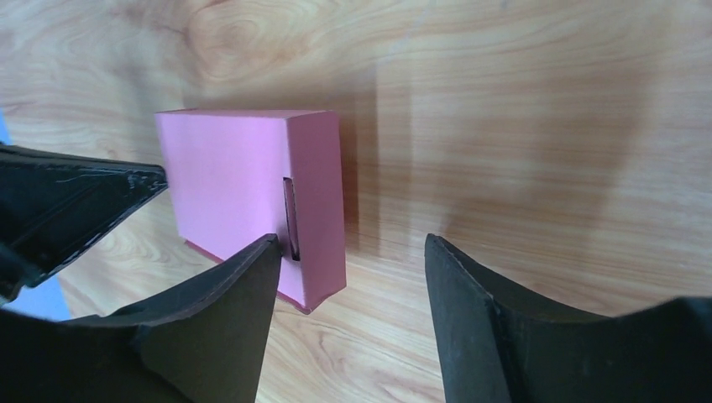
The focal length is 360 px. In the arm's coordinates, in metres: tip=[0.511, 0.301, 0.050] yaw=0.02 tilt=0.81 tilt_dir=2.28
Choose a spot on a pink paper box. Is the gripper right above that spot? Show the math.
Pink paper box: at (253, 159)
Where the gripper would land: (344, 239)
Error right in the image ≈ -0.032 m
Error up in the image ≈ 0.034 m
Image right, in the arm's axes = (cos(yaw), sin(yaw)) = (cos(0.02), sin(0.02)) = (1.000, 0.020)
Image up, in the arm's axes = (-sin(yaw), cos(yaw)) = (-0.020, 1.000)
Move = error right × image right + error up × image up = -0.032 × (1.000, 0.020) + 0.034 × (-0.020, 1.000) = (-0.033, 0.033) m
Goal = tip + move = (0.511, 0.301) + (-0.033, 0.033) = (0.478, 0.334) m
Length of the move = √((-0.033)² + 0.033²) = 0.047 m
Lined up (within 0.02 m)? 0.047 ≥ 0.02, so no
